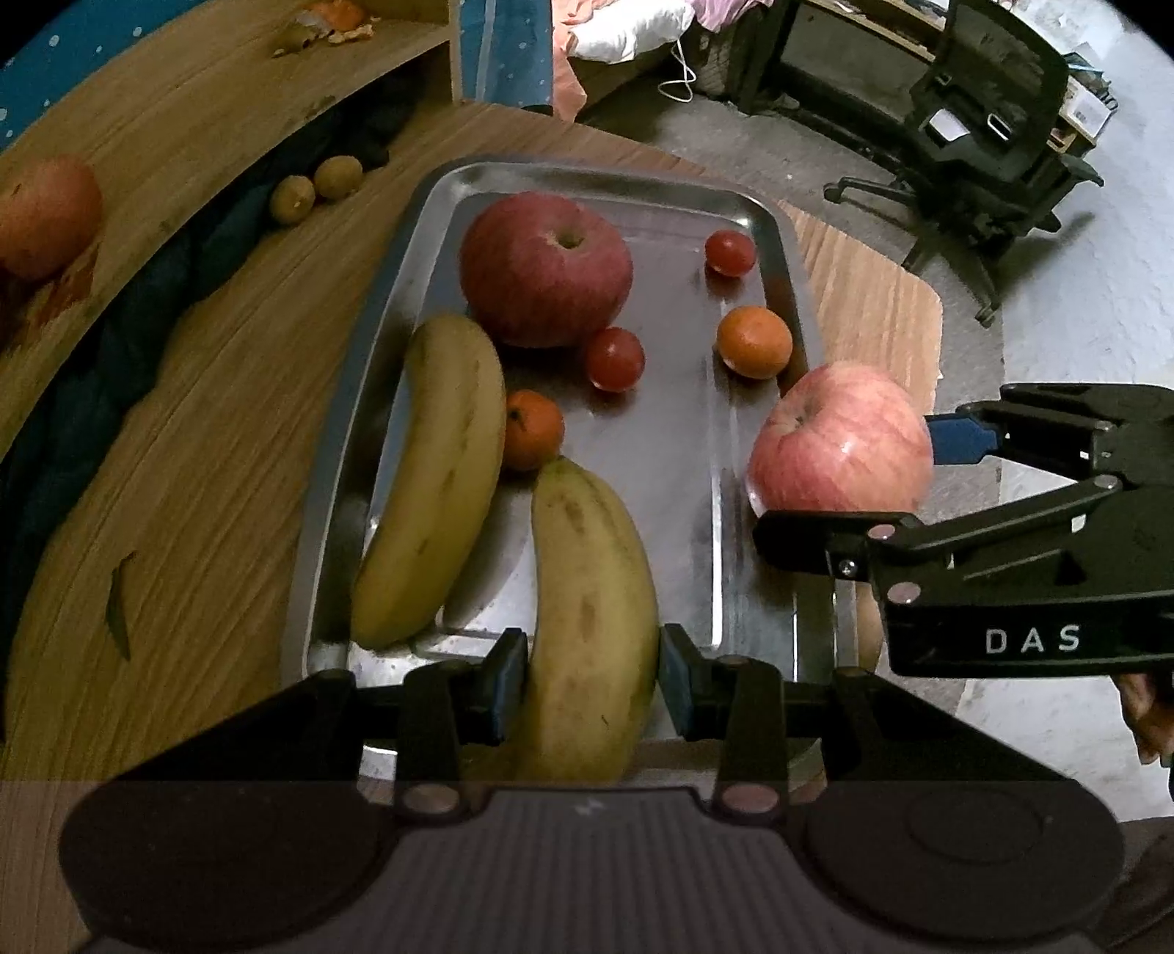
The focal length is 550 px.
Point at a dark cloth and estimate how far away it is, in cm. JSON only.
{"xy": [177, 273], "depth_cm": 19.0}
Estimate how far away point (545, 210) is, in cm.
18.6
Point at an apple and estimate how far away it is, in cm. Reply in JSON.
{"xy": [544, 263], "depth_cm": 18.0}
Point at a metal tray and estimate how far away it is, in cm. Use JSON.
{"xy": [670, 445], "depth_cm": 21.5}
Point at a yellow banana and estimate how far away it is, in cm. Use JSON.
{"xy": [446, 475], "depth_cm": 15.4}
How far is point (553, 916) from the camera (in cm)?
4.0
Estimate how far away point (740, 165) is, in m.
1.440
